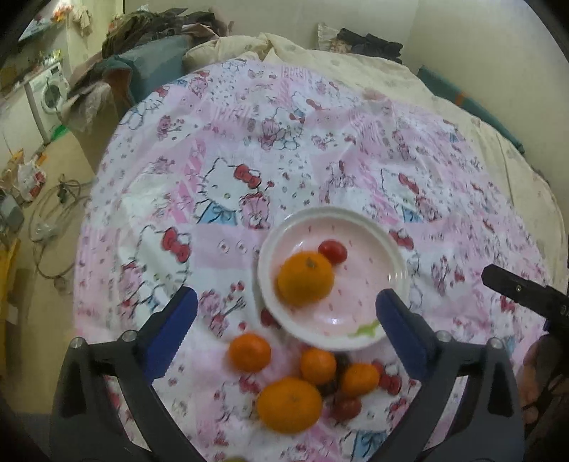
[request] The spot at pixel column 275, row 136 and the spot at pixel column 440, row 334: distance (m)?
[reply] about 0.416 m
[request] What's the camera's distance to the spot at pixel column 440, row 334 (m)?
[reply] about 0.061 m
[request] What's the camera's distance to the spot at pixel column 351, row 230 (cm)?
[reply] about 31.6 cm
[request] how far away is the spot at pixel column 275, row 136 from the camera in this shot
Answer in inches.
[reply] about 16.0 in
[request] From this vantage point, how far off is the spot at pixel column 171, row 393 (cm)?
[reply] about 15.0 cm
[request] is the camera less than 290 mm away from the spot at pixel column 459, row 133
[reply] no
